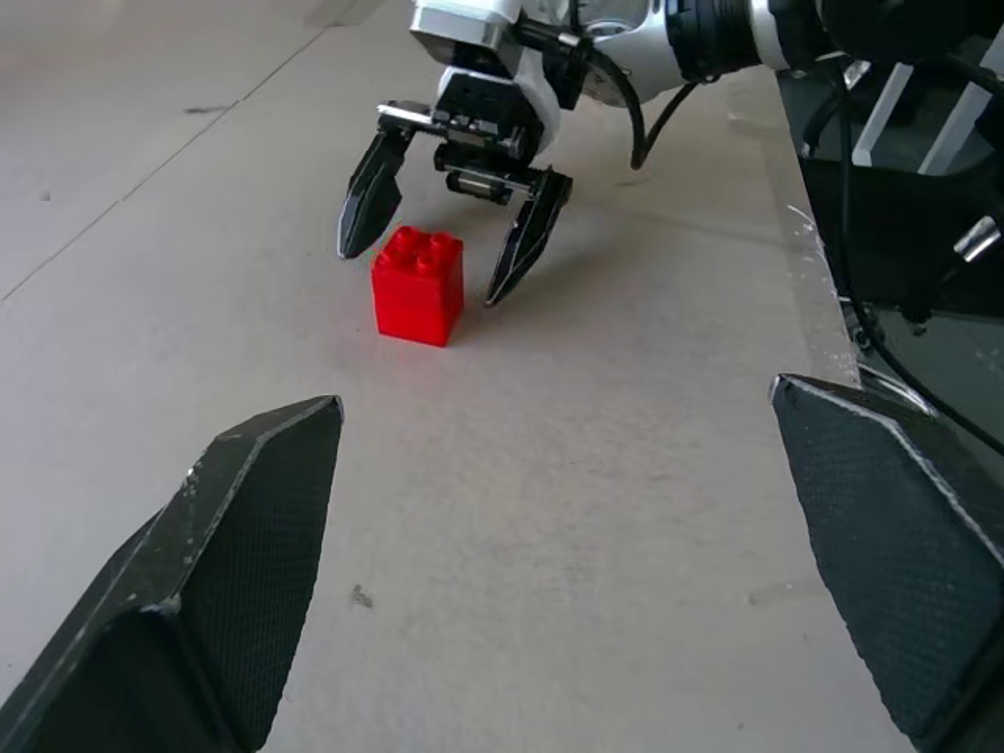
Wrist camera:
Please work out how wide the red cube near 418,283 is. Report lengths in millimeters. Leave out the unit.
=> 42
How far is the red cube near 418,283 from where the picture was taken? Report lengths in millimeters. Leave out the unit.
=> 259
